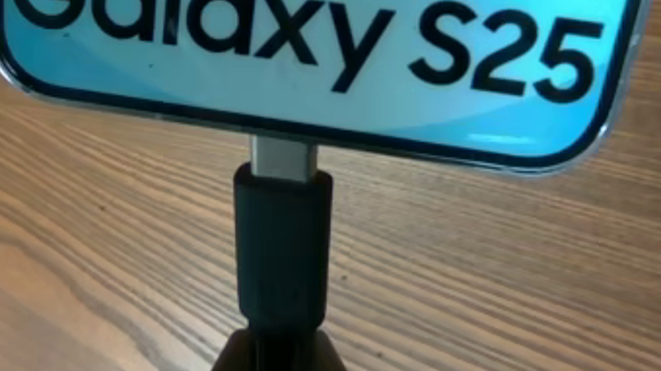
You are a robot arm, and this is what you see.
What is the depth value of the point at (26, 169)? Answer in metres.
The camera is 0.498 metres from the point at (26, 169).
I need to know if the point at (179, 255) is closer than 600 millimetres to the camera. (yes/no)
yes
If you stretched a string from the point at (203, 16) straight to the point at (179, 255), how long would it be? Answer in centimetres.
About 36.1 centimetres apart.
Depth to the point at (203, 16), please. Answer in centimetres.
About 6.4 centimetres from the camera.
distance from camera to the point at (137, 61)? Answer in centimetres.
Estimated at 6.7 centimetres.
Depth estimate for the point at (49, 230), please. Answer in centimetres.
It's 48.0 centimetres away.
